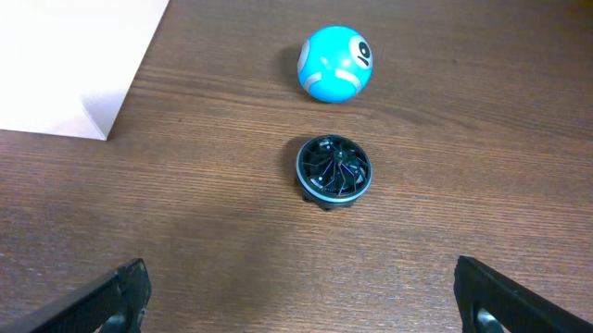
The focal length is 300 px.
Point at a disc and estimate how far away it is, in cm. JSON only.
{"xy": [334, 171], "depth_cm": 20.4}
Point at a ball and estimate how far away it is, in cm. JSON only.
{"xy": [335, 63], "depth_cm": 22.3}
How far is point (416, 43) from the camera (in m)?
0.33
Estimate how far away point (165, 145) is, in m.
0.23
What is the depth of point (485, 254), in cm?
21.2
